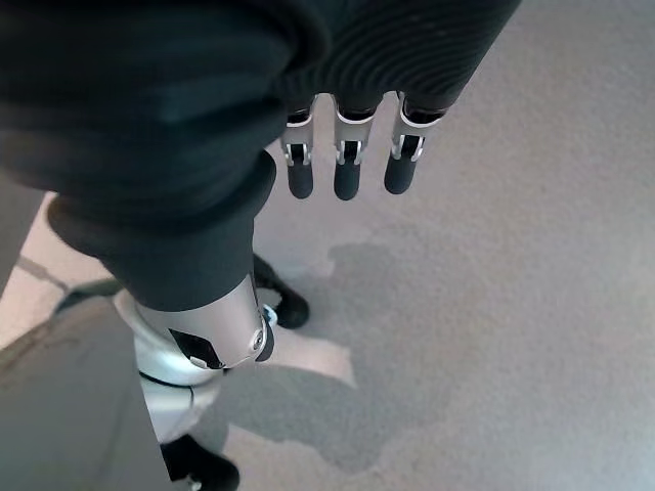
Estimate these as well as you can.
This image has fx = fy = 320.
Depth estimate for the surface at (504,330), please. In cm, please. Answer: 48.6 cm
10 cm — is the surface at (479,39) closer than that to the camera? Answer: yes
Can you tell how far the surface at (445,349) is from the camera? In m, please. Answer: 0.495 m
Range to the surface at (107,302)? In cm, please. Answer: 18.7 cm
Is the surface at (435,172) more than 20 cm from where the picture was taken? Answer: yes
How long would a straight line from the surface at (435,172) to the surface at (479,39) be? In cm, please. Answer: 48.4 cm
